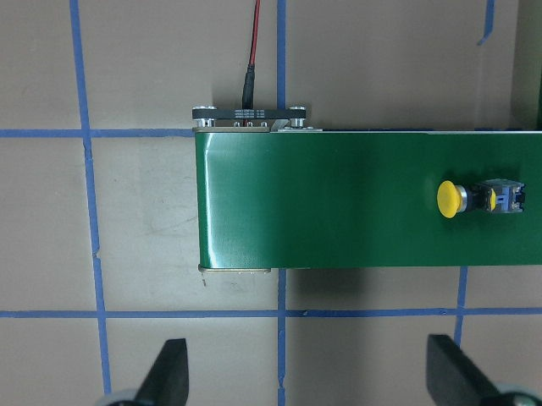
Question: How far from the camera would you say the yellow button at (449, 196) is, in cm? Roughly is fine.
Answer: 41

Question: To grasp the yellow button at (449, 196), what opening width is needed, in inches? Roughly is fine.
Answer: 1

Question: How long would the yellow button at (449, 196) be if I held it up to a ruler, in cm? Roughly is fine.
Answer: 4

